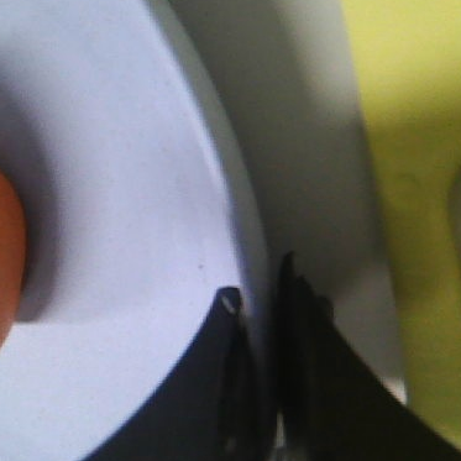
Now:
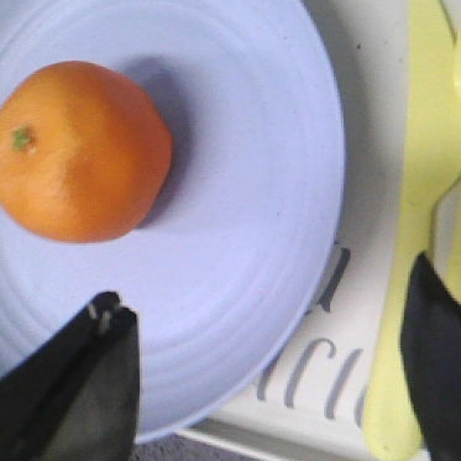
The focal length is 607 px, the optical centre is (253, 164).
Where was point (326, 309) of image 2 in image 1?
hidden
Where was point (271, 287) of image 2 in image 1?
hidden
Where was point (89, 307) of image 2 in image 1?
on the gripper
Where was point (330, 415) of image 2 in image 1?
out of view
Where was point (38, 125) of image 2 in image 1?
out of view
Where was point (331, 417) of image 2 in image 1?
out of view
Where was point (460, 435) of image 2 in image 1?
on the gripper
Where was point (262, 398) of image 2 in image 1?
out of view
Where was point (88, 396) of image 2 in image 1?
on the gripper
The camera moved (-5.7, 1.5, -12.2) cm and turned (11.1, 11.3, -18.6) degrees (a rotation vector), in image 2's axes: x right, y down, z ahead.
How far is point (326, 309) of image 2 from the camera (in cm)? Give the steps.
Match in image 1: hidden, so can't triangulate
Depth: about 23.8 cm
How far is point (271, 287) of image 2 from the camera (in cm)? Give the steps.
Match in image 1: hidden, so can't triangulate
Depth: about 23.8 cm
